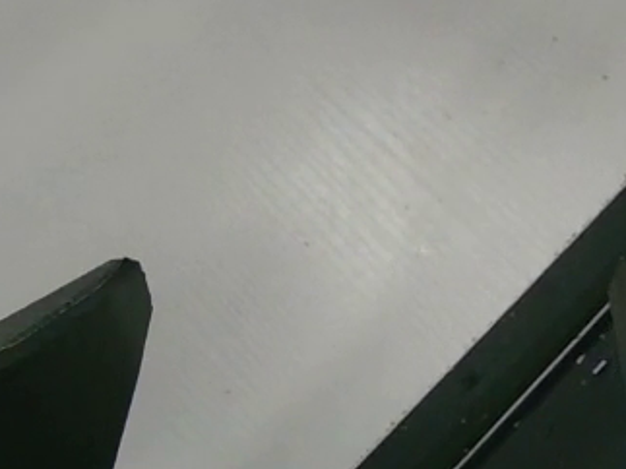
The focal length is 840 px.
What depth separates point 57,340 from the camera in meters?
0.11

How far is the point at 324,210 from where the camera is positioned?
36.8 cm

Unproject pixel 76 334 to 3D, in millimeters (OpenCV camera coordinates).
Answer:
(-32, 13, 119)

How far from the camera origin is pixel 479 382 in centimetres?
37.1

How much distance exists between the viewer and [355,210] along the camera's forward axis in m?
0.37

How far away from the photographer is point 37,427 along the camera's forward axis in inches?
4.25

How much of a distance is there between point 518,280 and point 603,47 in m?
0.12

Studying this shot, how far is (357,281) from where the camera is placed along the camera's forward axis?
36.8cm

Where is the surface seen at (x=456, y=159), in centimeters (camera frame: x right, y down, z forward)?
(6.4, -3.3, 37.1)

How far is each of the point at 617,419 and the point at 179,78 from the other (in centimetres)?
24.6

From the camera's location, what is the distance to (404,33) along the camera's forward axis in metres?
0.37

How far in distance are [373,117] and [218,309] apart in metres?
0.11

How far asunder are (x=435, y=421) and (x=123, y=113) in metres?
0.19

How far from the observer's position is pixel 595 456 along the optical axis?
0.37 meters

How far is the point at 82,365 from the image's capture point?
0.12 m

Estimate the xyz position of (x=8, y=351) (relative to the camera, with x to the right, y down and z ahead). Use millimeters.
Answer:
(-35, 14, 103)

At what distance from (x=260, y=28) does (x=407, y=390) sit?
6.74 inches

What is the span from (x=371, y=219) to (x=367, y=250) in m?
0.01
